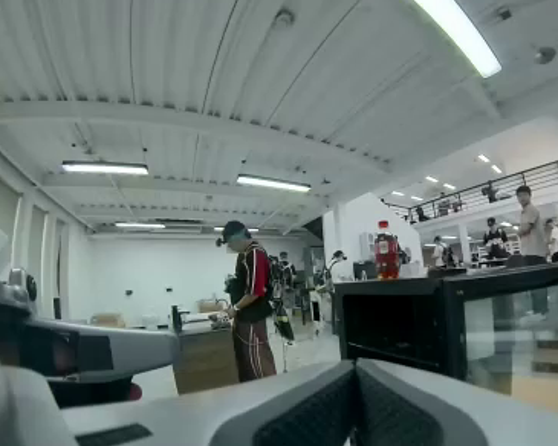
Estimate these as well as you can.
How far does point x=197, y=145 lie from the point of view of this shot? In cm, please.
That's 316cm.
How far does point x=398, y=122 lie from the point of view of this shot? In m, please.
2.55m or so.
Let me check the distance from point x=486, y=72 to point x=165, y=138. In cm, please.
My estimate is 347cm.
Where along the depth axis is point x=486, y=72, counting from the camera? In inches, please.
Close to 47in.
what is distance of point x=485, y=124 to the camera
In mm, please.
It's 2016mm away.
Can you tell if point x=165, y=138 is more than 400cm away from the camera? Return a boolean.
False
